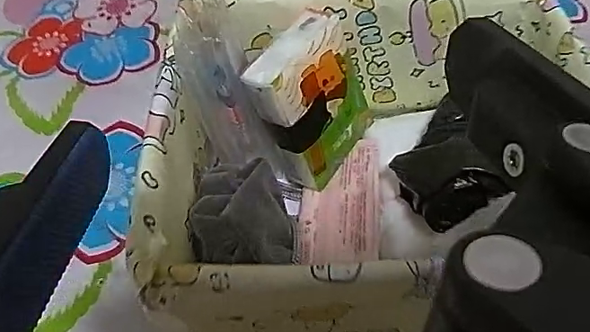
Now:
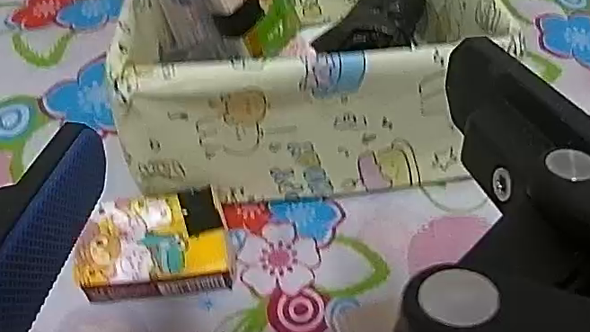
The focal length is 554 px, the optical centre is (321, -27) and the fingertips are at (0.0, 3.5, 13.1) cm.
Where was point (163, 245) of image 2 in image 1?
out of view
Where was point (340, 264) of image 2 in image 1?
out of view
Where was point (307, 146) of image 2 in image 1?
[391, 330]
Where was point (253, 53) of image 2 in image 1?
[315, 170]
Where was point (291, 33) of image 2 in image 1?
[360, 132]
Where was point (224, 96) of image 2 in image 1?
[295, 308]
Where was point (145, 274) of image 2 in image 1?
out of view
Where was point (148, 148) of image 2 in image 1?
out of view
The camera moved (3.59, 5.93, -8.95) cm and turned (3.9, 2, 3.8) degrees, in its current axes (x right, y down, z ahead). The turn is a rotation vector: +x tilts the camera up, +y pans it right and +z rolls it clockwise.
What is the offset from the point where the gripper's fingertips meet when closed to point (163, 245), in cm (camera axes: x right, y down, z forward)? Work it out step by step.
Match in image 1: out of view, so can't triangulate
Depth by eye ≈ 22.3 cm
Right of the camera ≈ -7.2 cm
Down from the camera ≈ 12.4 cm
Offset = (right, down, depth) − fingertips = (-7.2, 12.4, 22.3) − (0.0, 3.5, 13.1) = (-7.2, 8.9, 9.2) cm
Would closing now pinch that exact spot? no
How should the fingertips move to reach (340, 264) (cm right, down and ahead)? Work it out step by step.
Match in image 1: out of view, so can't triangulate
Depth by eye ≈ 24.4 cm
Right of the camera ≈ 0.9 cm
Down from the camera ≈ 14.1 cm
Offset = (right, down, depth) − fingertips = (0.9, 14.1, 24.4) − (0.0, 3.5, 13.1) = (0.9, 10.6, 11.3) cm
Would closing now pinch that exact spot? no
